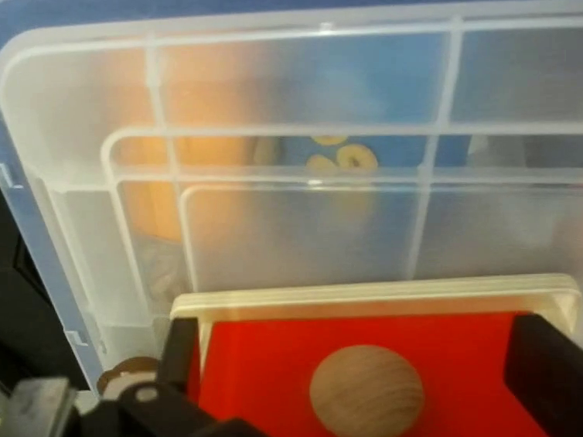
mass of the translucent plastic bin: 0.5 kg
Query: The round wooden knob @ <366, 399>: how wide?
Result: 3.6 cm
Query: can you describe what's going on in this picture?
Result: a dark gripper is reaching in from the bottom of the view, around a bright red surface with a round wooden piece on it, next to a cream-coloured rim. behind that is a translucent plastic bin with a blue edge. blurry orange and blue shapes show through the plastic, along with some small yellowish rings.
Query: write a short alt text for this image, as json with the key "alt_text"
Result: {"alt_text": "a gripper over a red surface with a round wooden piece, beside a translucent plastic bin"}
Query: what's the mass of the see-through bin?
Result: the translucent bin has a mass of 0.5 kg.
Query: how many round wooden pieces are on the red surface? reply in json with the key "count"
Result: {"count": 1}
